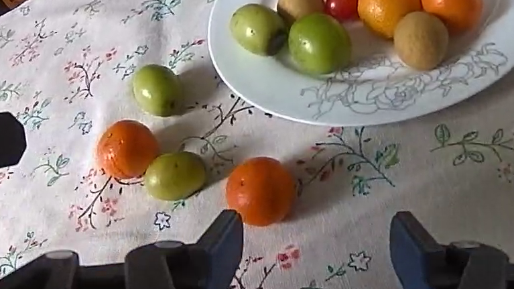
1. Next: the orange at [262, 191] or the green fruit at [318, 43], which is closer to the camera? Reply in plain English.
The orange is in front.
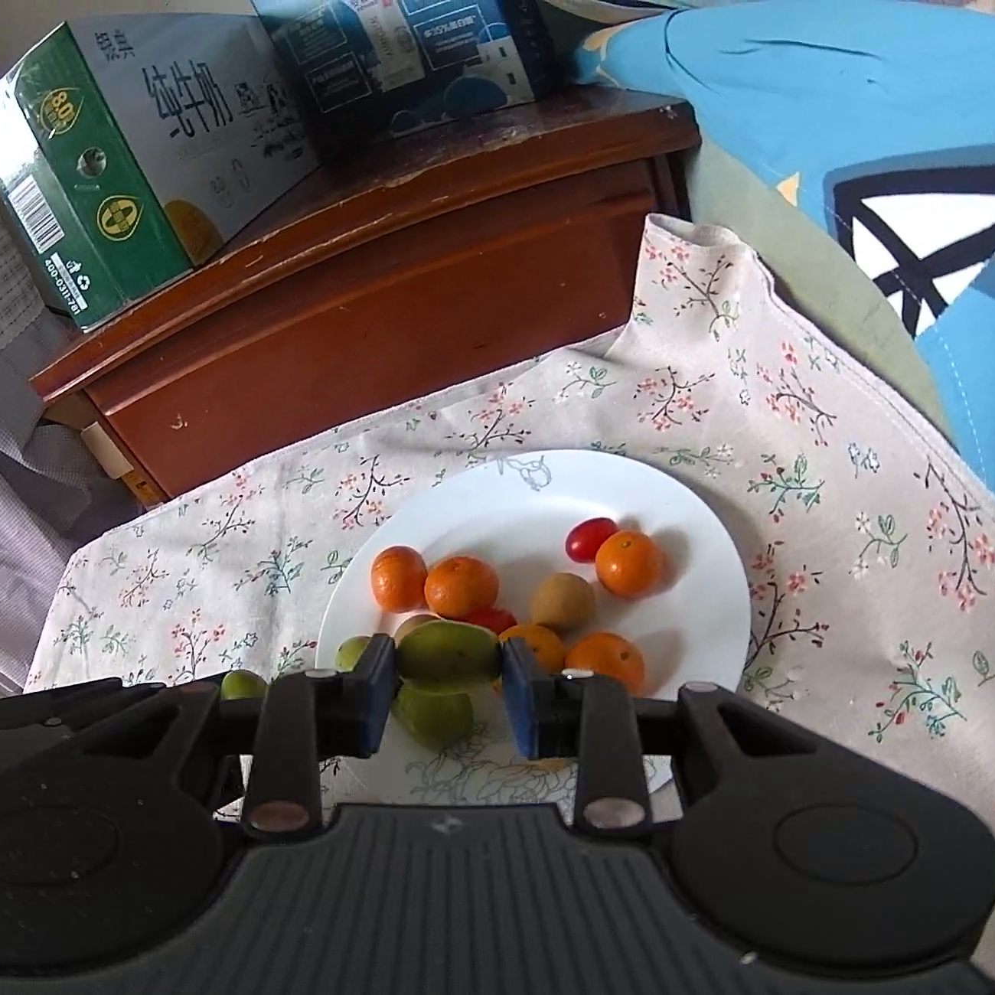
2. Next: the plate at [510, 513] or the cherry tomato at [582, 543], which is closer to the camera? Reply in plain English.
The cherry tomato is in front.
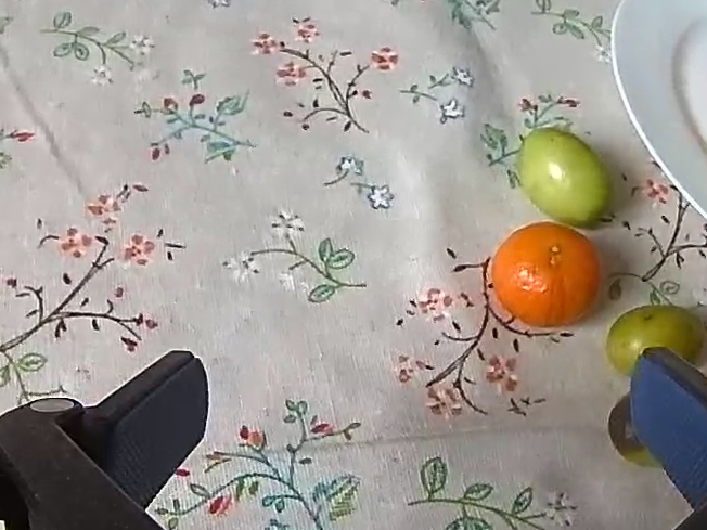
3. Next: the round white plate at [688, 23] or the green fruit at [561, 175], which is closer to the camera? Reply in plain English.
The green fruit is in front.
